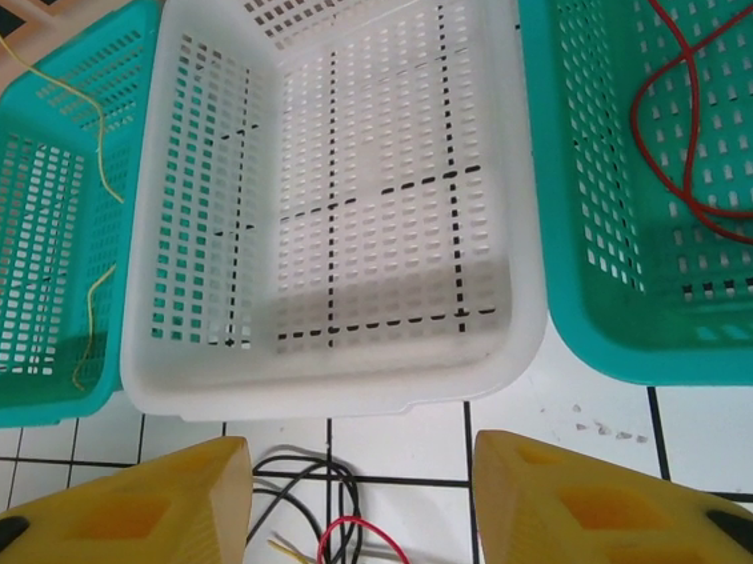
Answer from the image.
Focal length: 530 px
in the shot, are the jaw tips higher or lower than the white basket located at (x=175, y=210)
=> Lower
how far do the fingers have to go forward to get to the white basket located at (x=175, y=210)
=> 11.5 in
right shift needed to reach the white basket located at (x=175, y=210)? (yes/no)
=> No
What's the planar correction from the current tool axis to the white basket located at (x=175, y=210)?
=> Left: 5.0 in, down: 2.3 in
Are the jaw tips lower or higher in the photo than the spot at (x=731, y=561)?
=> Higher
